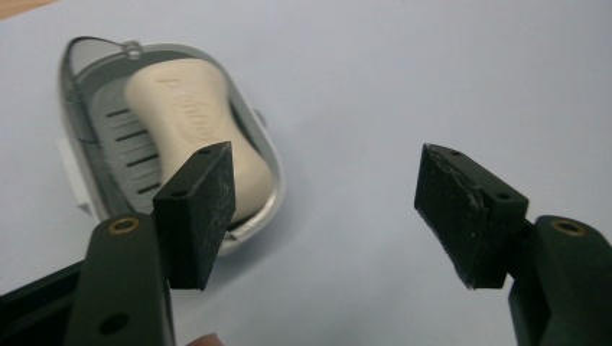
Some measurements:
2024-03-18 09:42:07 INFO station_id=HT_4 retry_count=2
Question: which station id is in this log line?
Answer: HT_4

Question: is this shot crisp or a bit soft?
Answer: It's a bit soft, with some blur and grain.

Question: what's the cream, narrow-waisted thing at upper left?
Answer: a bar of soap

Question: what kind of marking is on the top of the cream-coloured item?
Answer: faint embossed lettering

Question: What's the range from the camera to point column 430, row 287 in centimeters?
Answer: 18.5

